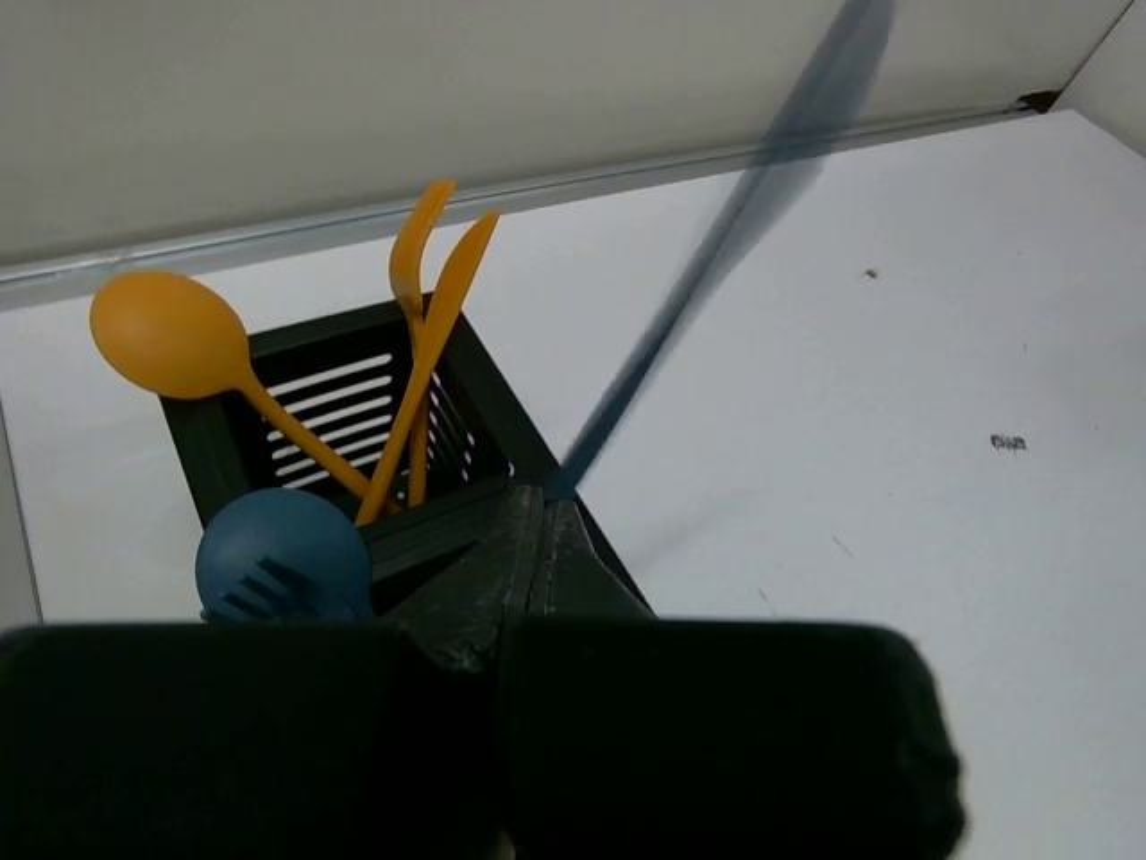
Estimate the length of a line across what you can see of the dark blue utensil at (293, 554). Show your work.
Real span ≈ 4.2 cm
Edge pixels: (197, 554), (367, 554)
Span in the image = 367 − 197 = 170 px
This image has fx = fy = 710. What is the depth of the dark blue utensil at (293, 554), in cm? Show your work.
Distance from the camera = focal length × real span ÷ span in the image = 710 × 4.2 ÷ 170 = 17.5 cm
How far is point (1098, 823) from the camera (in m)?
0.332
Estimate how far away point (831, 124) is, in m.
0.694
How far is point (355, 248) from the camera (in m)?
0.460
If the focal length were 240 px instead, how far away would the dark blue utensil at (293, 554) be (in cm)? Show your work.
Distance from the camera = focal length × real span ÷ span in the image = 240 × 4.2 ÷ 170 = 5.9 cm
